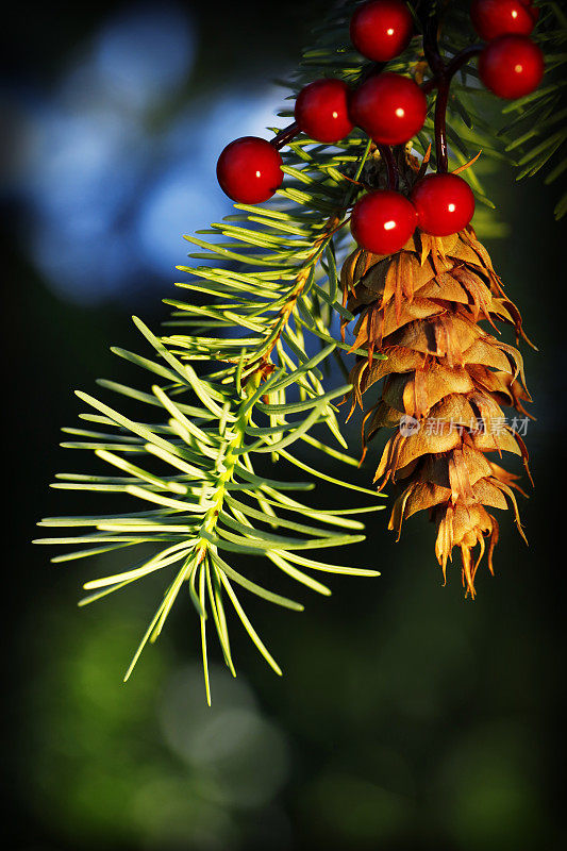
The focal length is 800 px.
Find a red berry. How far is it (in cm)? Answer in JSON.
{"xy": [389, 109], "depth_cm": 12.1}
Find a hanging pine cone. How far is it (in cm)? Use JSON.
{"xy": [440, 385], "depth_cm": 14.3}
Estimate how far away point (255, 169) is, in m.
0.137
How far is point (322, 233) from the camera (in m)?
0.170
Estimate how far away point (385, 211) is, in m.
0.128
